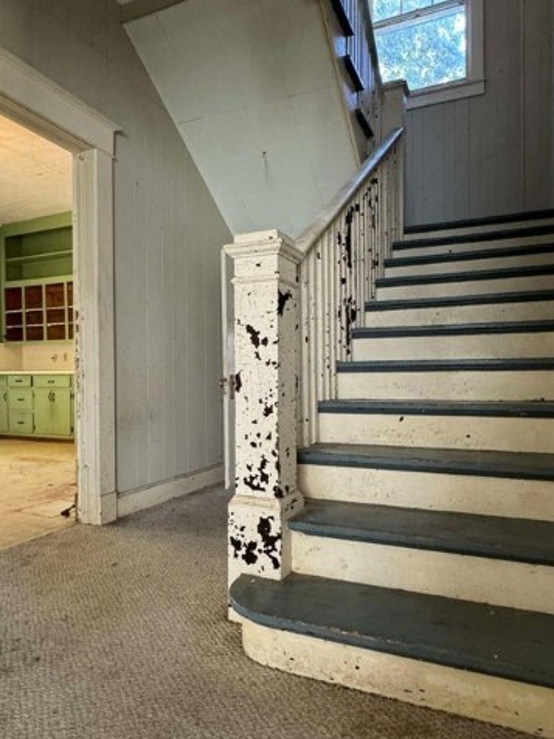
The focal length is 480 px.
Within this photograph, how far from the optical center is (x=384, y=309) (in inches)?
94.4

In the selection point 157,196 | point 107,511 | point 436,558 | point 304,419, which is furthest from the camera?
point 157,196

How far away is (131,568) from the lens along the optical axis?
1.97 meters

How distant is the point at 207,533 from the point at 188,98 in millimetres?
2634

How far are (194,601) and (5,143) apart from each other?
167 inches

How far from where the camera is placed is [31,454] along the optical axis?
5033 mm

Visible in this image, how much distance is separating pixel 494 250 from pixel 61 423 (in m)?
4.99

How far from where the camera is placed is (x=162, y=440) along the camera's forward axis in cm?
307

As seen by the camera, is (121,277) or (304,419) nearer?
(304,419)

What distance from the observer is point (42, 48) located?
2.41 meters

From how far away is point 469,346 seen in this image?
2032mm

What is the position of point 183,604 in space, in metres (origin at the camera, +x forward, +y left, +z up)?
(1.64, 0.32, -0.81)

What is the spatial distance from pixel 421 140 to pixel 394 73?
75cm

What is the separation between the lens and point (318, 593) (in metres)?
1.33

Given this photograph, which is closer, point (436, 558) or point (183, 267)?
point (436, 558)

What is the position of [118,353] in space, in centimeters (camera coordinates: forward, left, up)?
(279, 90, 9)

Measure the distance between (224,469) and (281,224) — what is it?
1.83m

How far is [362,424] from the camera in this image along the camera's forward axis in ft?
5.92

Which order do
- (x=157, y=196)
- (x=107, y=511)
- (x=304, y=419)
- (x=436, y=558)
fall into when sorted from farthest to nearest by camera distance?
(x=157, y=196) → (x=107, y=511) → (x=304, y=419) → (x=436, y=558)

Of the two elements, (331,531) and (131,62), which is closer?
(331,531)

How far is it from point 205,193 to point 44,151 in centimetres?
187

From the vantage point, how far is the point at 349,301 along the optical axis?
2228 mm

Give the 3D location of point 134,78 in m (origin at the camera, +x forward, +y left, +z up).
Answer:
(2.95, 0.84, 1.72)
